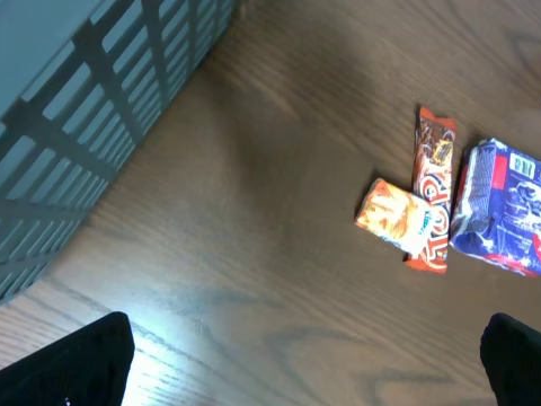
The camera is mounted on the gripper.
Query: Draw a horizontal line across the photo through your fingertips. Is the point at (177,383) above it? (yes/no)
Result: No.
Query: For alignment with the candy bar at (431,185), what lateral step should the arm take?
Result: Right by 0.14 m.
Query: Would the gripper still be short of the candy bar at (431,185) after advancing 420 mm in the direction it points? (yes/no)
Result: No.
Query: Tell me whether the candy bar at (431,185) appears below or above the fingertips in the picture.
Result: Above.
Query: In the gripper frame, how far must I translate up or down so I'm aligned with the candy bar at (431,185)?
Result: Down by 0.09 m.
